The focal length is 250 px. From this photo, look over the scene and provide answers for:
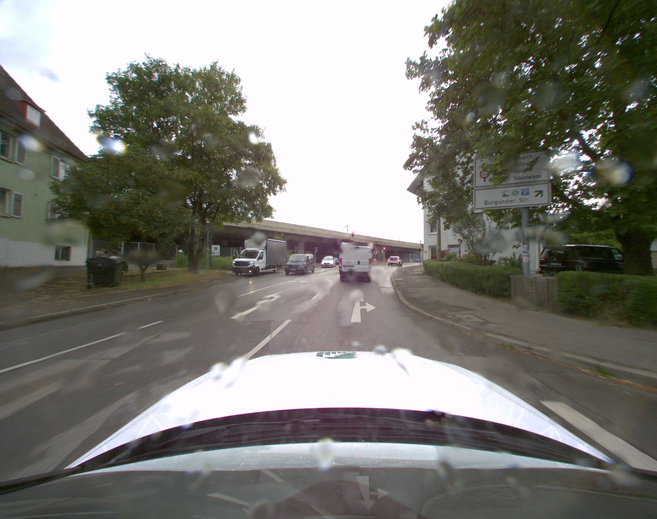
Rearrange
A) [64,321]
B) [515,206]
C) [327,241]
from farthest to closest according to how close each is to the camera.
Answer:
[327,241]
[515,206]
[64,321]

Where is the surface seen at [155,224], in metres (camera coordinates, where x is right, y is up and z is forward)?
(-7.75, 1.46, 10.75)

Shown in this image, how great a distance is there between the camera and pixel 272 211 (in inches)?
832

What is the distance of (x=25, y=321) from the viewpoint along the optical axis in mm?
6215

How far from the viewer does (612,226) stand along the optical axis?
7.69 metres

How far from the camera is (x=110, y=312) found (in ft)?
24.7

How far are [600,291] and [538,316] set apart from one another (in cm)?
129

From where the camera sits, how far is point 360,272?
15036mm

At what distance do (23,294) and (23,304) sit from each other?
2.01 m

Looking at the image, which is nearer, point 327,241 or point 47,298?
point 47,298

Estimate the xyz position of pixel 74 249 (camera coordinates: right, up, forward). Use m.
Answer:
(-17.76, 0.58, 16.87)

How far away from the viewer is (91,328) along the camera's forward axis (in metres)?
5.71

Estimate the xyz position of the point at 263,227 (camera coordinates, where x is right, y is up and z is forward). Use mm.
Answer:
(-11951, 5190, 42482)

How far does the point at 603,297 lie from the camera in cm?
557

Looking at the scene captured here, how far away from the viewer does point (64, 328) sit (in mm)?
5785

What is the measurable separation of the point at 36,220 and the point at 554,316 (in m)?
24.2

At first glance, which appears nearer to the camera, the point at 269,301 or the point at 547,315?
the point at 547,315

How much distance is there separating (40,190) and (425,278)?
24.0m

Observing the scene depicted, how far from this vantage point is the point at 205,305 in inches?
329

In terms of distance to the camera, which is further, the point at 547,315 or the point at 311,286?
the point at 311,286

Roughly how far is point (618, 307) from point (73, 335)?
11659mm

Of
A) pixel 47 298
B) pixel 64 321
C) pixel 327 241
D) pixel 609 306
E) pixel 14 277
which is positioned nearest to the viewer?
pixel 609 306

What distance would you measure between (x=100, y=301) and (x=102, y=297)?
2.40 feet
